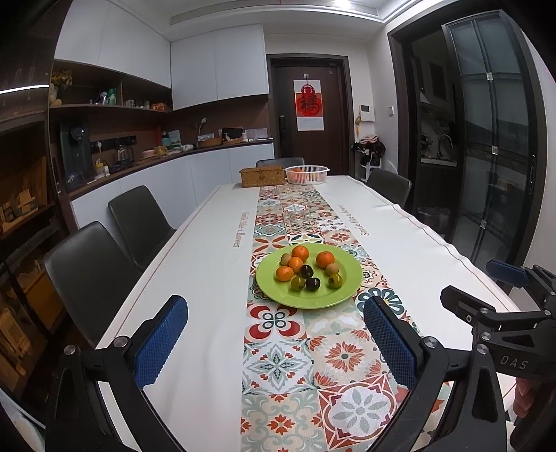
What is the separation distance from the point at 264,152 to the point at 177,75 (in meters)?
1.346

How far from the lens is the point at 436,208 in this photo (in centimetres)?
200.5

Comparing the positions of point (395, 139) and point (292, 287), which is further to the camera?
point (395, 139)

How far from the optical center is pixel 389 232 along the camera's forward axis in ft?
1.976

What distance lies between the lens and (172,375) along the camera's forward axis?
0.813 feet

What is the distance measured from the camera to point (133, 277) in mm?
795

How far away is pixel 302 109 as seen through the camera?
2285 mm

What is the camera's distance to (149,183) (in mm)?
1283

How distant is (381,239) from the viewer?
1.872 ft

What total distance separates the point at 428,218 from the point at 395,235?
185.9cm

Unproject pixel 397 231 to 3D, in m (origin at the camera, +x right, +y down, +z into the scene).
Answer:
(0.388, -0.015, 0.602)

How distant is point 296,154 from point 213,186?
1.109 meters

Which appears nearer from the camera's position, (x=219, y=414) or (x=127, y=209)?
(x=219, y=414)

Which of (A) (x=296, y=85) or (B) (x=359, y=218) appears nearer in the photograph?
(B) (x=359, y=218)

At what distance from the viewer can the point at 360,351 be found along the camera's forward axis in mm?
272

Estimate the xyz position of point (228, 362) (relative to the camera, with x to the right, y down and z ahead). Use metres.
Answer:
(-0.071, 0.190, 0.277)

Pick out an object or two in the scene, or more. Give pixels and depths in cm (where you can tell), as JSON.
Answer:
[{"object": "glass door", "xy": [487, 139]}, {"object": "woven box", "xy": [263, 176], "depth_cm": 121.8}, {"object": "white mesh basket", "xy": [307, 174]}, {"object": "green plate", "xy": [344, 289], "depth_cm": 38.4}]

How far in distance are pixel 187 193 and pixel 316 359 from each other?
79.34 inches
